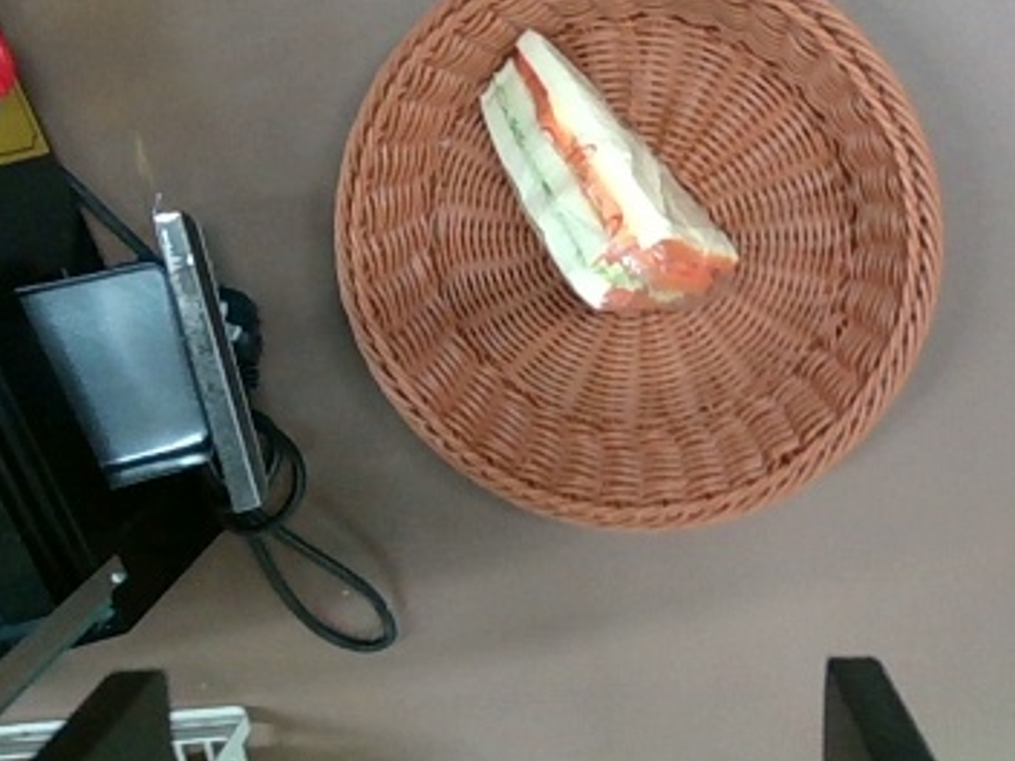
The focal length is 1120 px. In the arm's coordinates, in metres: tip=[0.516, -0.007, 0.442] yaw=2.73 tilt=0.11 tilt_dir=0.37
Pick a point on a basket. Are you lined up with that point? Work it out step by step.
Basket: at (670, 419)
Going straight down, the gripper lands at: (672, 247)
Offset right in the image ~ -0.007 m
Offset up in the image ~ -0.116 m
Image right, in the arm's axes = (cos(yaw), sin(yaw)) = (cos(2.73), sin(2.73)) = (-0.916, 0.400)
Image up, in the arm's axes = (-sin(yaw), cos(yaw)) = (-0.400, -0.916)
Move = offset right * image right + offset up * image up = -0.007 * (-0.916, 0.400) + (-0.116) * (-0.400, -0.916) = (0.053, 0.103) m
Goal = tip + move = (0.516, -0.007) + (0.053, 0.103) = (0.569, 0.096) m
Distance to move = sqrt(0.053**2 + 0.103**2) = 0.116 m
Lined up (within 0.02 m)? 0.116 >= 0.02, so no
